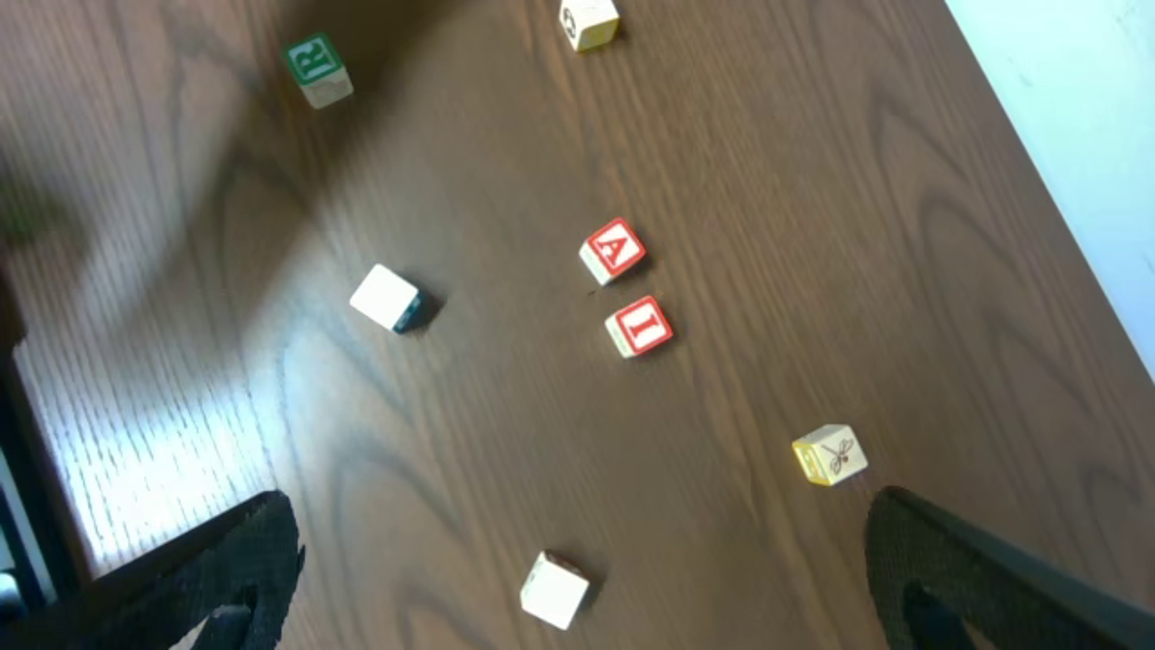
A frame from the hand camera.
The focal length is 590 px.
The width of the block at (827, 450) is 4.0 cm.
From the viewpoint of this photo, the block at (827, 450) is 38.4 cm away.
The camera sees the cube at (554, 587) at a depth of 34.8 cm.
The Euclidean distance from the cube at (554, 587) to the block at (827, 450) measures 19.6 cm.
